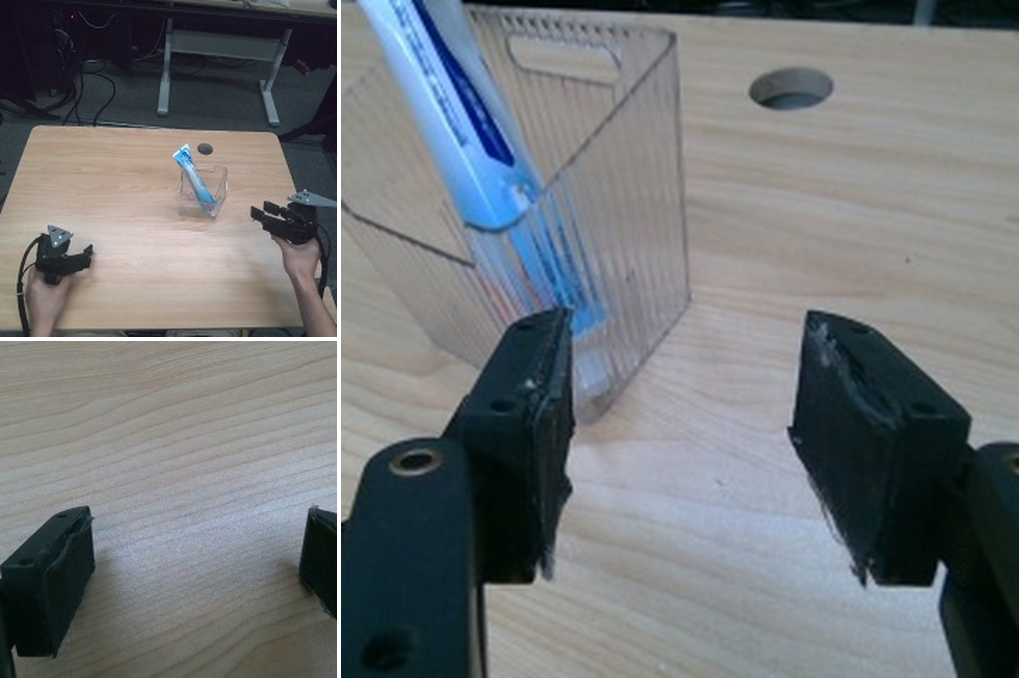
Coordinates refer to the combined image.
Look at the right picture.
closest between pixel 370,436 and pixel 859,447 = pixel 859,447
pixel 771,318 z-depth = 26.3 cm
closest between pixel 497,182 and pixel 859,261 = pixel 497,182
viewer distance to pixel 475,278 = 18.5 cm
pixel 621,650 z-depth = 18.7 cm
